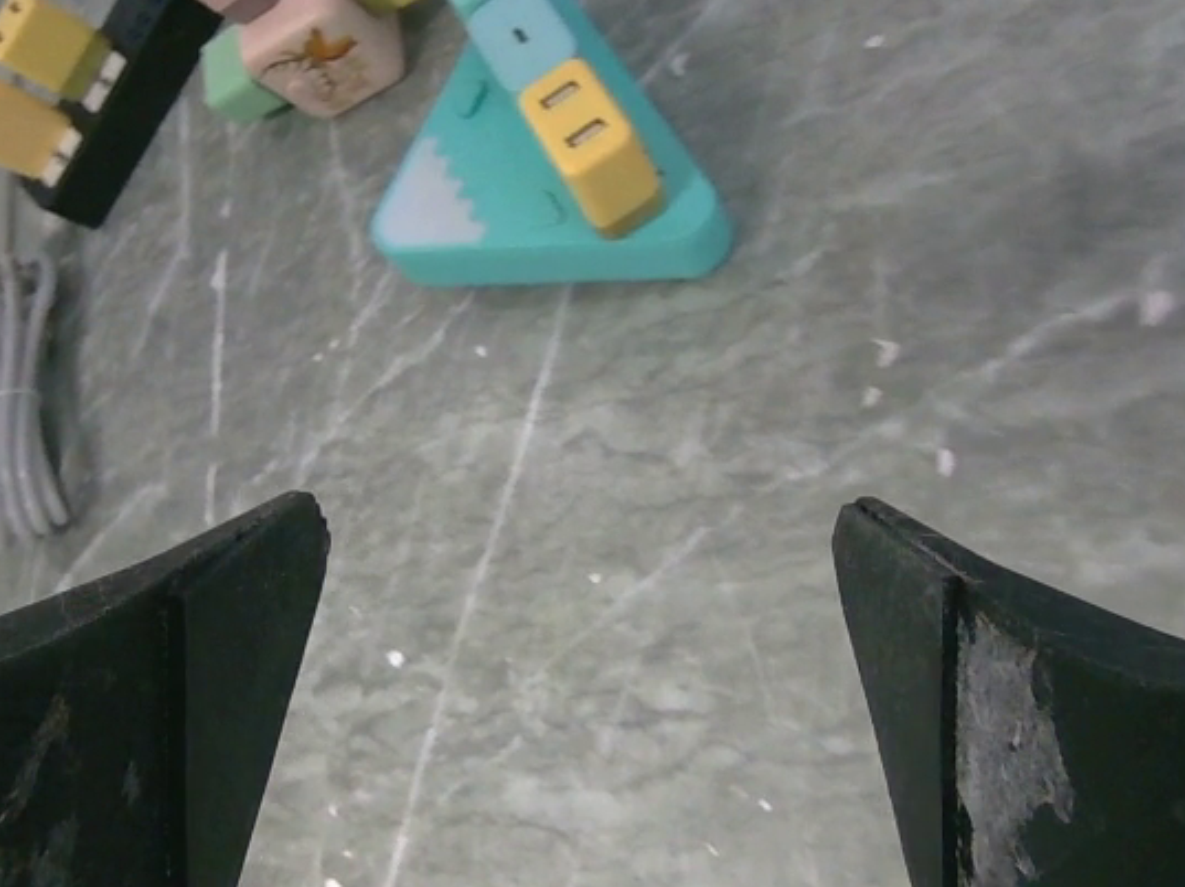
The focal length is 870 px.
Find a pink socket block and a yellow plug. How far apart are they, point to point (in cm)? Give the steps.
Pink socket block: at (318, 49), depth ≈ 38.2 cm
Yellow plug: at (588, 137), depth ≈ 26.2 cm
Gap across the image ≈ 14.5 cm
Depth gap = 38.2 − 26.2 = 12.0 cm
Straight-line distance = √(gap across the image² + depth gap²) = √(14.5² + 12.0²) = 18.8 cm
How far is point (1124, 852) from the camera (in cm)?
6.7
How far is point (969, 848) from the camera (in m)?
0.10
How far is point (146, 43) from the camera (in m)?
0.47
